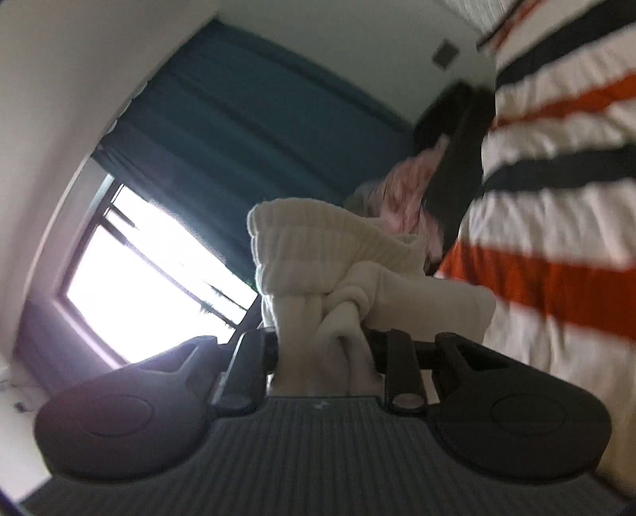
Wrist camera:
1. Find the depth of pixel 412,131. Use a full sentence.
The camera sees pixel 412,131 at a depth of 180 centimeters.
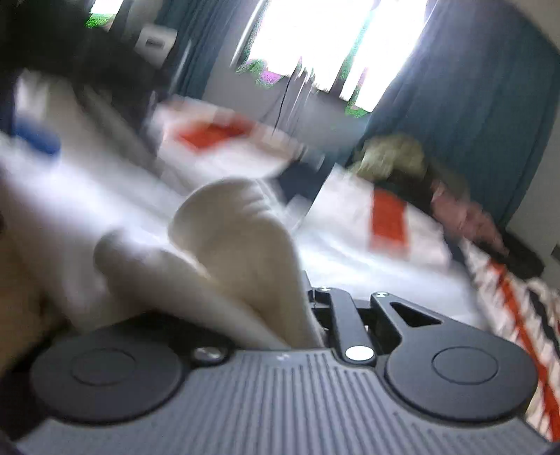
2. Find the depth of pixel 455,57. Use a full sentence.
The camera sees pixel 455,57 at a depth of 126 centimeters.
